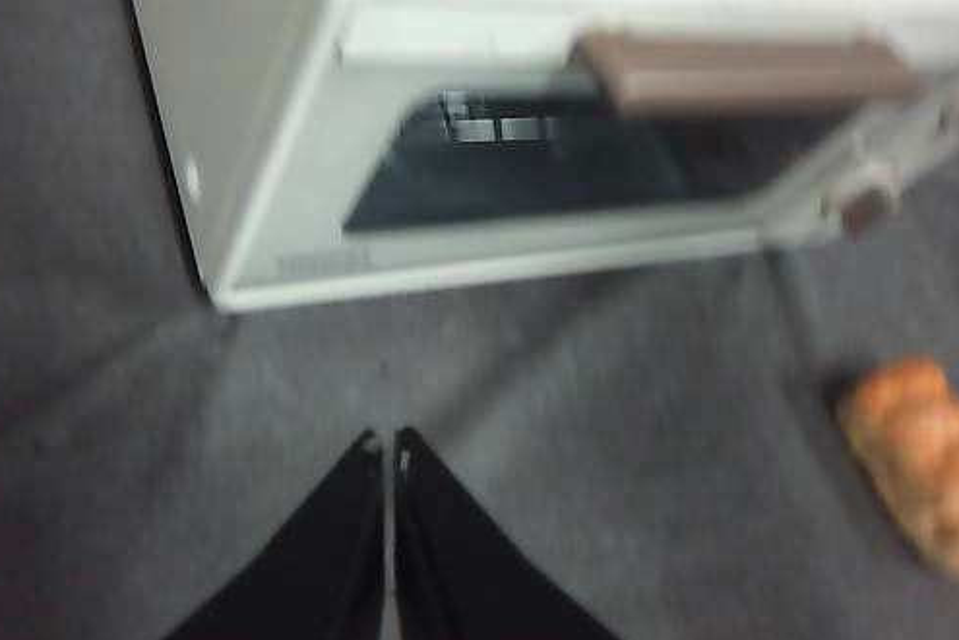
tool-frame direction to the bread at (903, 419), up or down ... down
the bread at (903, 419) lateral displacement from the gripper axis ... 26.0 cm right
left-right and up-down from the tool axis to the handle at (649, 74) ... 7.5 cm right, then 2.9 cm up
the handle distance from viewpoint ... 25.3 cm
